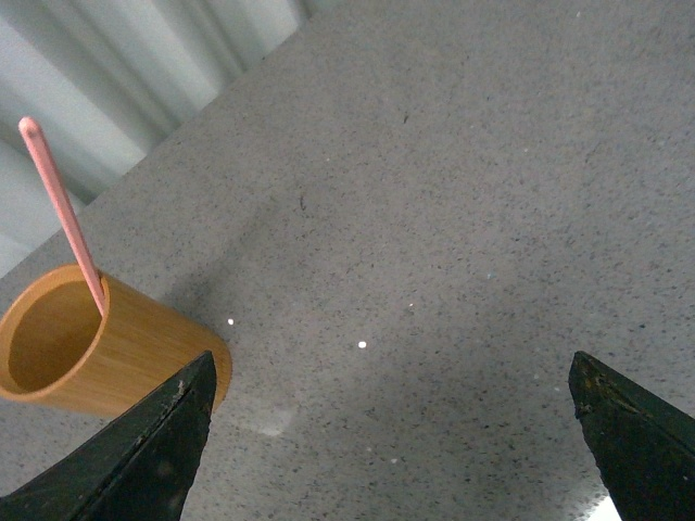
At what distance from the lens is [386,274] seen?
0.344 metres

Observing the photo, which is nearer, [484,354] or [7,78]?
[484,354]

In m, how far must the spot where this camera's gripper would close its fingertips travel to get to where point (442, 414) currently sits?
0.206

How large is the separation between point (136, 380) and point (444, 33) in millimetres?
438

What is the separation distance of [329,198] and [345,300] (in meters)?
0.105

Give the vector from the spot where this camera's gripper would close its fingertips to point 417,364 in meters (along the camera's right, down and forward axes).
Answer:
(0.041, 0.047, 0.204)

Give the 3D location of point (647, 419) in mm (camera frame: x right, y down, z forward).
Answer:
(53, 27, 76)

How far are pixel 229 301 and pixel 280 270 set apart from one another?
5.2 centimetres

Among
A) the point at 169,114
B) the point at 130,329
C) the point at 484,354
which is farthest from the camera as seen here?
the point at 169,114

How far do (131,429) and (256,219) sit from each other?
0.348m

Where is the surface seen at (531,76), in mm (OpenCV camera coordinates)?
(168, -174, 394)

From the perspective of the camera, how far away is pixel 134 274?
42.2 cm

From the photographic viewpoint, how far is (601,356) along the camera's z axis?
27.3 cm

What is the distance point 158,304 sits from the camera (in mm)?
289

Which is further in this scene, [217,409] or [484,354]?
[217,409]

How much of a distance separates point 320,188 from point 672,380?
30.0 cm

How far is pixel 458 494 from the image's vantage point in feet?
0.854

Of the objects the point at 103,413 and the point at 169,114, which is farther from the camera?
the point at 169,114

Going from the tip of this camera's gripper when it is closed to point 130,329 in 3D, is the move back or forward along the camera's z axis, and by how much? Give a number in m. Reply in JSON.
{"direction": "forward", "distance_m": 0.147}

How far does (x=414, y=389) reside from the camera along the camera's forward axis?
0.297 m

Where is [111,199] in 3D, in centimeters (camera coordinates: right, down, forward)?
(-26.9, -7.6, 48.7)

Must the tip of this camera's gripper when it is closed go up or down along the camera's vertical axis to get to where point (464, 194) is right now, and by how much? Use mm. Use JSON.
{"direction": "up", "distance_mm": 81}

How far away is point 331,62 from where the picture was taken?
488 millimetres

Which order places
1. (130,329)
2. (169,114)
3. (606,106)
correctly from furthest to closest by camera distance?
(169,114) → (606,106) → (130,329)

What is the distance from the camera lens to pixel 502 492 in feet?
0.836

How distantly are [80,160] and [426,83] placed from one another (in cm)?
39.3

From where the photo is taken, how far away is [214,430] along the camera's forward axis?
1.062ft
